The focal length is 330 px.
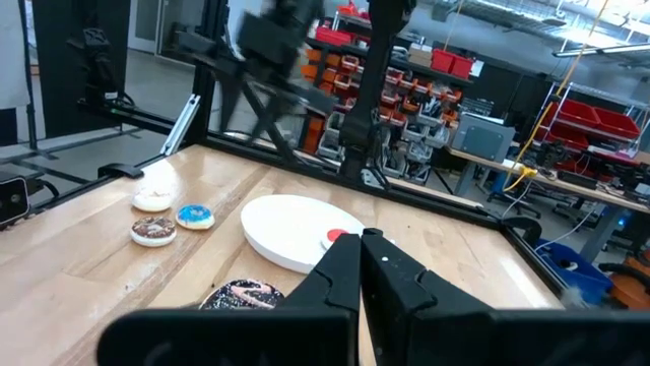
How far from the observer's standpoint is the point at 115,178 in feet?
1.608

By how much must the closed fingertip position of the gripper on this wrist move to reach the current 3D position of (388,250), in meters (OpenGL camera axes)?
(0.006, 0.001, 0.022)

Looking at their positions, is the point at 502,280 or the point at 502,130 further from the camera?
the point at 502,130

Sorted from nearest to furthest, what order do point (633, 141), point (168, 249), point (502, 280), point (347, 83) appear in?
point (168, 249), point (502, 280), point (347, 83), point (633, 141)

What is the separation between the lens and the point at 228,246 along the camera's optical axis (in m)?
0.411

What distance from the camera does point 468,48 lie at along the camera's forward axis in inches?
161.36

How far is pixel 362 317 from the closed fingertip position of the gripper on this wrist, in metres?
0.276

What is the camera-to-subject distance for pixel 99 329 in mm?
262

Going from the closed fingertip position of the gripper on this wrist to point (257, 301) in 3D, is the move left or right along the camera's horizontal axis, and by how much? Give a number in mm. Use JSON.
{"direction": "left", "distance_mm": 69}

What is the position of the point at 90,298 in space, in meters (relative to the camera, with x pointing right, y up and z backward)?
(-0.209, -0.100, -0.288)

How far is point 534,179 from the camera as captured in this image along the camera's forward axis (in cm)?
218.0

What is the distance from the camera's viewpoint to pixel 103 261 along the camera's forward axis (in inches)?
13.00

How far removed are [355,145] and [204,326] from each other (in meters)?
0.691

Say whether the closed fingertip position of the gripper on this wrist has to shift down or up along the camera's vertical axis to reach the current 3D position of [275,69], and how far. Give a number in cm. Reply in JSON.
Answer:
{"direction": "up", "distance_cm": 14.4}

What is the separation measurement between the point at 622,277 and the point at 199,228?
9.607 feet

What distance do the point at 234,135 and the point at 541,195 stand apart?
3.930 m

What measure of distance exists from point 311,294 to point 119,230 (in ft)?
1.318

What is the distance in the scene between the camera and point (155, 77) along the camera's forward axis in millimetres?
3887

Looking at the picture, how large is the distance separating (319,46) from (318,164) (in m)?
1.859

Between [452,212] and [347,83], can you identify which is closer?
[452,212]

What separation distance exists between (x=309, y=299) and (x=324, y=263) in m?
0.017

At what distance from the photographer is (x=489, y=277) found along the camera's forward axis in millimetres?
517

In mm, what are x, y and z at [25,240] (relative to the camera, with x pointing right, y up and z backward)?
(-305, -56, -329)

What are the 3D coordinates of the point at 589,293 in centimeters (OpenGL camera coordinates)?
(179.9, -74.0, -222.6)

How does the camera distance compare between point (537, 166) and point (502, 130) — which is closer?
point (502, 130)

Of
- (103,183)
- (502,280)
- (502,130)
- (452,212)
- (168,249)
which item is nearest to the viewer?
(168,249)

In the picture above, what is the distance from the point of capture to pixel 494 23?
4.014 metres
